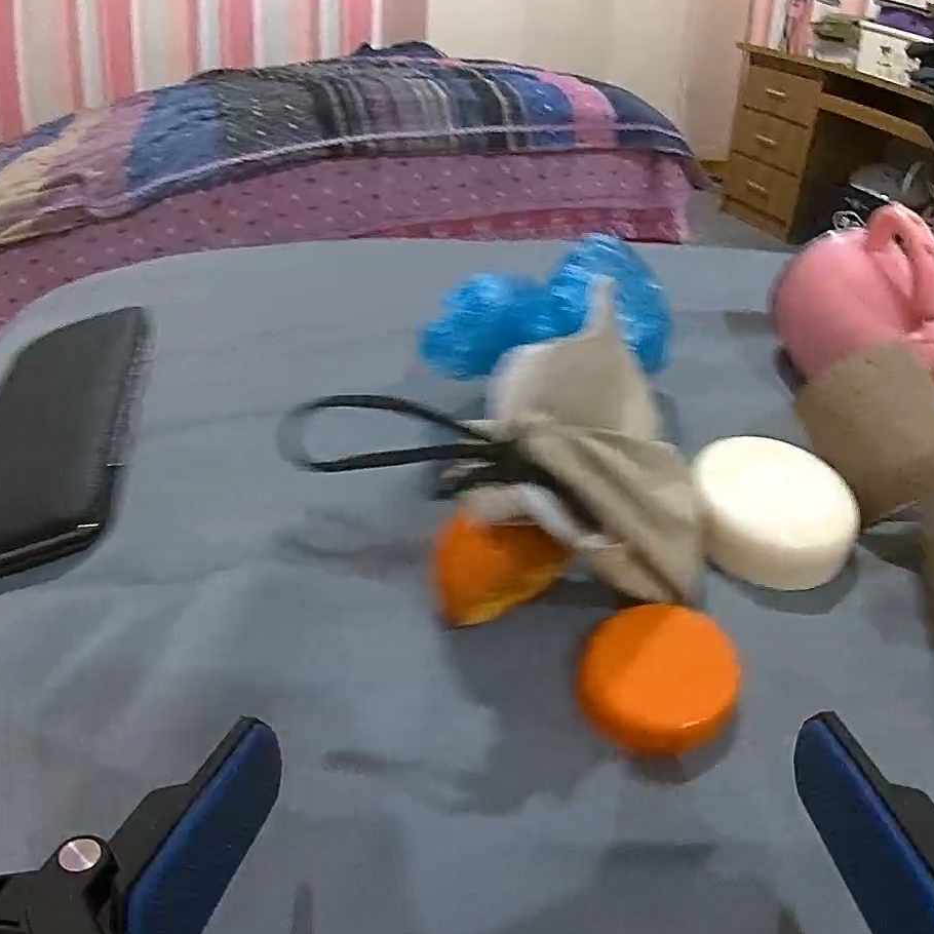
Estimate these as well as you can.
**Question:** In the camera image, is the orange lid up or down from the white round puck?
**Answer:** down

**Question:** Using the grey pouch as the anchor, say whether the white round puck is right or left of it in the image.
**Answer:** right

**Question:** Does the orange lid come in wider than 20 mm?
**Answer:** yes

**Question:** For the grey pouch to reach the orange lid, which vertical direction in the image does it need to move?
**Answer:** down

